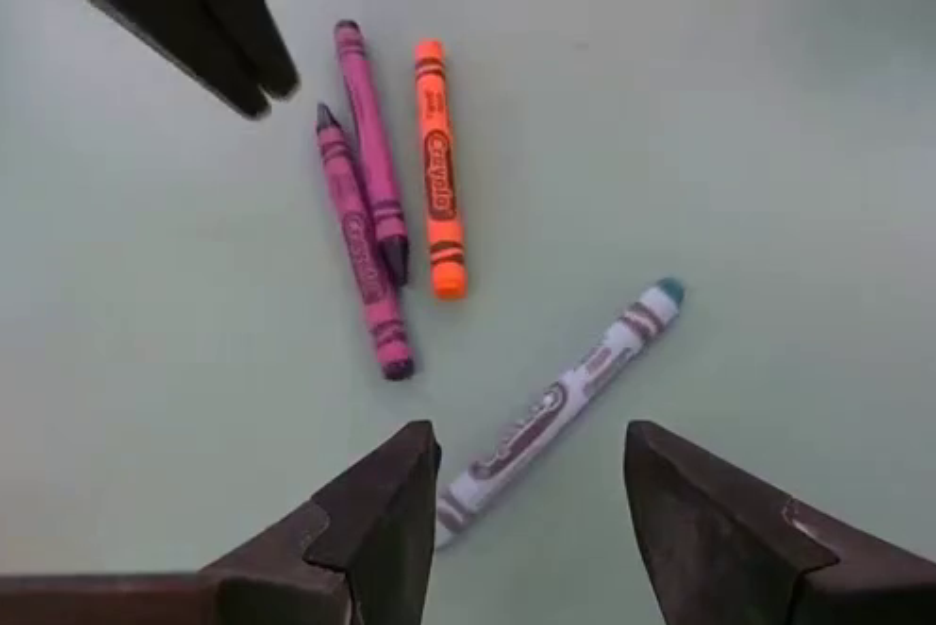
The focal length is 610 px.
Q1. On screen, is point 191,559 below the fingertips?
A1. Yes.

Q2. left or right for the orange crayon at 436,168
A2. Left, I think.

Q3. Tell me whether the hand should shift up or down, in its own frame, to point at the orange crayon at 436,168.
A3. It's up.

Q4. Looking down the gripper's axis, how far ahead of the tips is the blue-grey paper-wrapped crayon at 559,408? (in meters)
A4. It's 0.031 m.

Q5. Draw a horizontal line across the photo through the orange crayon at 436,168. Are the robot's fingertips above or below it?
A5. The robot's fingertips appear below the orange crayon at 436,168 in the photo.

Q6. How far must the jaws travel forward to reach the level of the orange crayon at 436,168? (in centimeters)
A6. That'd be 7.1 cm.

